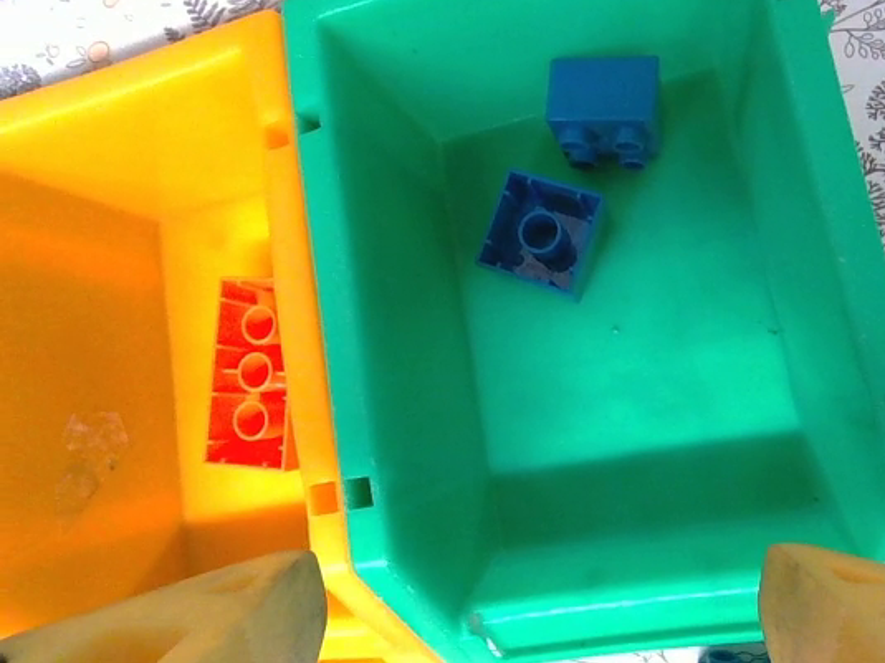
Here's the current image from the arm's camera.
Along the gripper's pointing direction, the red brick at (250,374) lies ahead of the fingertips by 0.12 m.
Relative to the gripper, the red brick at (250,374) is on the left.
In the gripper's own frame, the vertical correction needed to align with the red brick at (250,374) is 0.03 m down.
